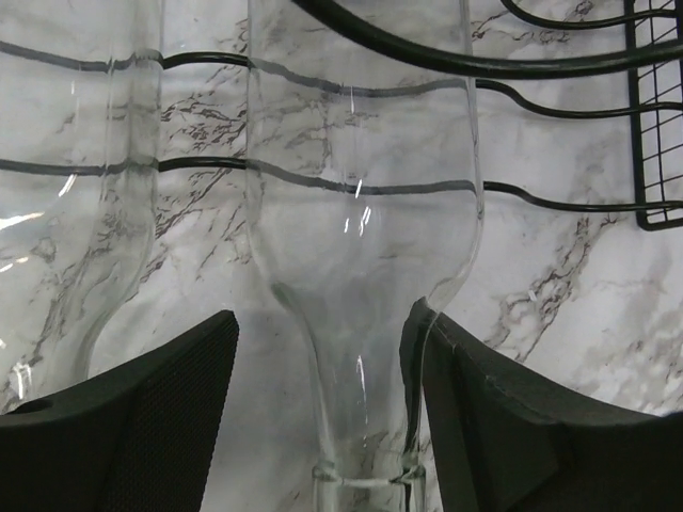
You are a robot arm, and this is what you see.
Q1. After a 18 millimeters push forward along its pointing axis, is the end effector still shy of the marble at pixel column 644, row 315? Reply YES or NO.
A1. YES

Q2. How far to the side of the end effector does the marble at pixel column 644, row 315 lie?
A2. Right by 5.5 inches

